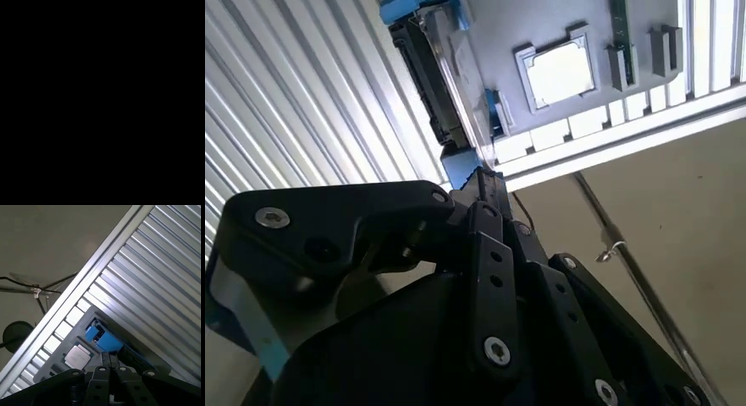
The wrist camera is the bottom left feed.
I'd like to know the distance between the small silver square chip at (77, 356) and pixel (92, 385).
a) 0.12 m
b) 0.03 m
c) 0.06 m
d) 0.24 m
=> d) 0.24 m
Depth estimate for pixel (92, 385), please.
a) 0.10 m
b) 0.06 m
=> a) 0.10 m
What's the depth of pixel (27, 320) in this frame?
a) 1.13 m
b) 2.40 m
=> a) 1.13 m
What is the depth value of pixel (117, 240)?
a) 0.65 m
b) 1.19 m
c) 0.35 m
d) 0.19 m
=> c) 0.35 m
How much distance separates the camera from the small silver square chip at (77, 356)?
a) 0.33 m
b) 0.68 m
c) 1.42 m
=> a) 0.33 m
